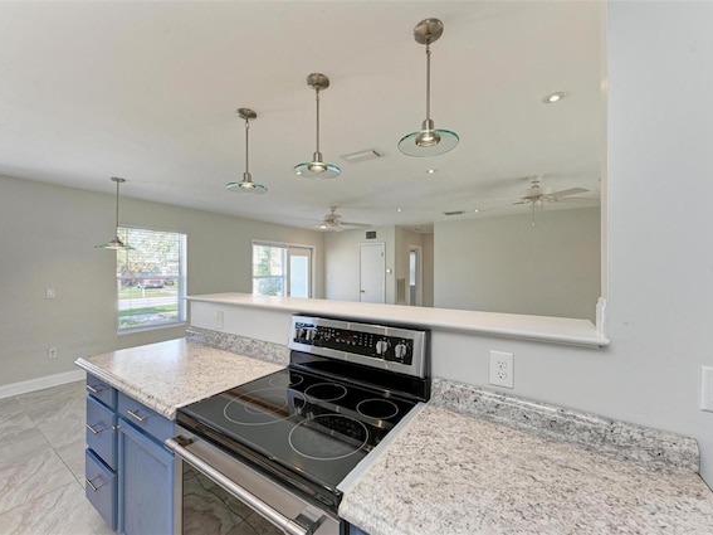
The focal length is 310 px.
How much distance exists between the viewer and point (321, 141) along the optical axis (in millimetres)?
2498

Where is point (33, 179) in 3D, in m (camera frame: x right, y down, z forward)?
(-3.66, -1.00, 3.46)

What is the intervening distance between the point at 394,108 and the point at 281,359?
1.69m

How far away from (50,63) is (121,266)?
3.43 m

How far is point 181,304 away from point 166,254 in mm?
820

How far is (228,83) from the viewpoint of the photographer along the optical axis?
67.5 inches

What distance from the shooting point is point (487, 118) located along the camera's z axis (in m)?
2.14

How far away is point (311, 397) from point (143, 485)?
80cm

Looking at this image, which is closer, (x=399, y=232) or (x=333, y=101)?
(x=333, y=101)

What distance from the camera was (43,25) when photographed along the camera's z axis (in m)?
1.31

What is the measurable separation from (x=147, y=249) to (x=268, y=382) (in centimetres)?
422

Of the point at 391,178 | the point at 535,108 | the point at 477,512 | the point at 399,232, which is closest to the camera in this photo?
the point at 477,512

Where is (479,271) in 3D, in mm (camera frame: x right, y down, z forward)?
(2393, 72, 6038)

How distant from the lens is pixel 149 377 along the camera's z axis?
1.47 metres

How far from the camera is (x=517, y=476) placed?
798mm

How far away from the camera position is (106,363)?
5.47 ft

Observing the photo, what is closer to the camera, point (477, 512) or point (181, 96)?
point (477, 512)

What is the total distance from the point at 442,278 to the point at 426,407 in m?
5.50

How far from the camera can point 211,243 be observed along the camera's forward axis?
5.41 meters

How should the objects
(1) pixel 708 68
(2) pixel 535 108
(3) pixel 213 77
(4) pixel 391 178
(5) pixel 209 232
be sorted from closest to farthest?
(1) pixel 708 68 → (3) pixel 213 77 → (2) pixel 535 108 → (4) pixel 391 178 → (5) pixel 209 232

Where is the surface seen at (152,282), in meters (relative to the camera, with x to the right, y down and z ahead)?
(-3.09, 0.23, 4.65)

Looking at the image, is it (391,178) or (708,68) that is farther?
(391,178)

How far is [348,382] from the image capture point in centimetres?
141
